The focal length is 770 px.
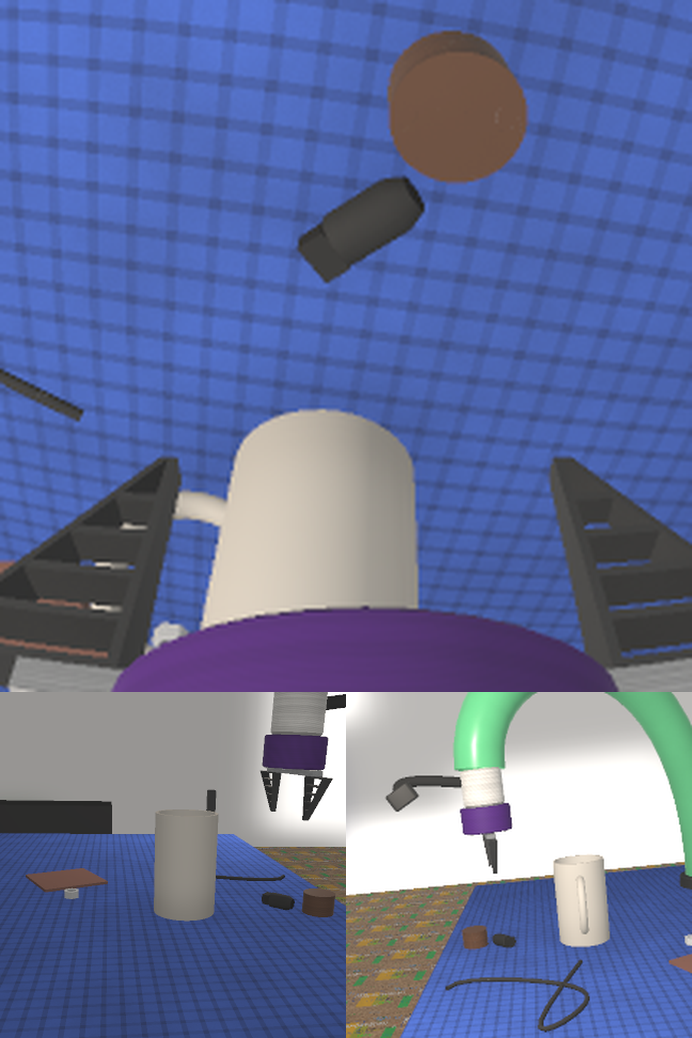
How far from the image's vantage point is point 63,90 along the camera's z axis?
20.3 cm

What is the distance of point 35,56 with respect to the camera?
0.645ft

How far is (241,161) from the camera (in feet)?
0.70

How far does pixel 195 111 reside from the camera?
0.675ft

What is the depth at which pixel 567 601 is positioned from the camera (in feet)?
1.09

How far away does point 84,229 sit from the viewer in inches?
9.02

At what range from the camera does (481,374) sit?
256 mm

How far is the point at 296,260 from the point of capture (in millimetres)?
233
